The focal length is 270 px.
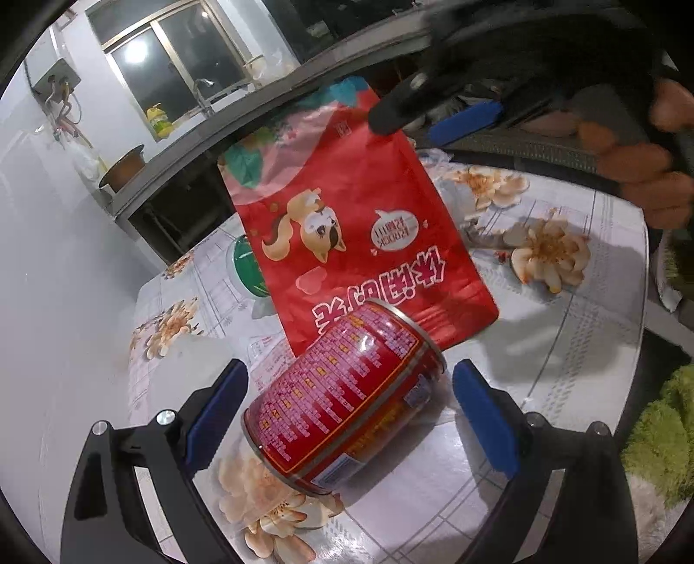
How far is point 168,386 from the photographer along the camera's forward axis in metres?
0.252

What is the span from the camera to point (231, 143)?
99.6cm

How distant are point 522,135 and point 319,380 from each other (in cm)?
80.3

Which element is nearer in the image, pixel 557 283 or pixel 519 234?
pixel 557 283

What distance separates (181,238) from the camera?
4.324 ft

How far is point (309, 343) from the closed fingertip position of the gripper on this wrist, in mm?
49

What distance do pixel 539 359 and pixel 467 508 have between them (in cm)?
9.4

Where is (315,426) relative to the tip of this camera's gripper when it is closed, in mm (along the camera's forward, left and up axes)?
(-35, 12, -17)

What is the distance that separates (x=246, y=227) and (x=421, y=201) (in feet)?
0.418

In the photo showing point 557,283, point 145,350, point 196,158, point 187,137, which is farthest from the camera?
point 196,158

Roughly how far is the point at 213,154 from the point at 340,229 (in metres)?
1.123

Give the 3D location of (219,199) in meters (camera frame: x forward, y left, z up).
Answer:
(1.251, 0.680, 0.503)

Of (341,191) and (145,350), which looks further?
(145,350)

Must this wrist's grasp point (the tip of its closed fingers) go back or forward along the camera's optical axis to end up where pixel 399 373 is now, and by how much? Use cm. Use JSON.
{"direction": "back", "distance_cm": 2.8}

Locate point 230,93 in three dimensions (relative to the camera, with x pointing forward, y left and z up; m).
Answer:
(1.169, 0.711, 1.214)

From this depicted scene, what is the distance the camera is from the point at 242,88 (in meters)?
1.186

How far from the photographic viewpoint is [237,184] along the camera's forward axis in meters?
0.183

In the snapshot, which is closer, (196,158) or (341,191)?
(341,191)

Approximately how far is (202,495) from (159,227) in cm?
144.8

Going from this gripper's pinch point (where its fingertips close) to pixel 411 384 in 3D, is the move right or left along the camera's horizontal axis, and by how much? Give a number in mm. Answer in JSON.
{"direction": "right", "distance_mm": 27}

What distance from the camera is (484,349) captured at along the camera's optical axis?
0.486 ft

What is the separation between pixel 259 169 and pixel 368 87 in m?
0.101

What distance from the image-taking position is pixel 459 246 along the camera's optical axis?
161mm

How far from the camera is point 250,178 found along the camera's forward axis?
0.180m

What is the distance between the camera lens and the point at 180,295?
1.377 ft

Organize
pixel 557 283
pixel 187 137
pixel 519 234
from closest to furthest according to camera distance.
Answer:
pixel 557 283, pixel 519 234, pixel 187 137

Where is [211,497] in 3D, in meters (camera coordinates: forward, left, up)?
(0.141, 0.105, -0.158)
